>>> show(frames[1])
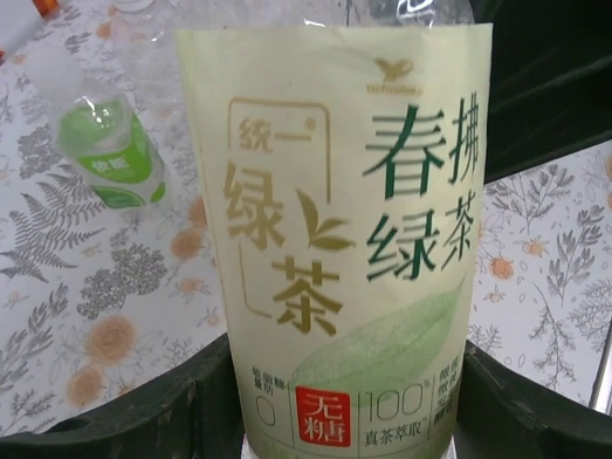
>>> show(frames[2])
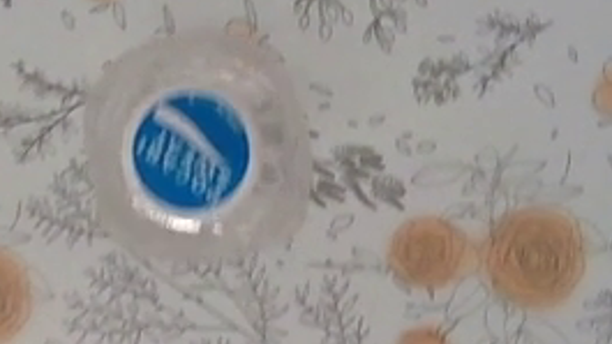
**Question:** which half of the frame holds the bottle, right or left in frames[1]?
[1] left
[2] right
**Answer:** 1

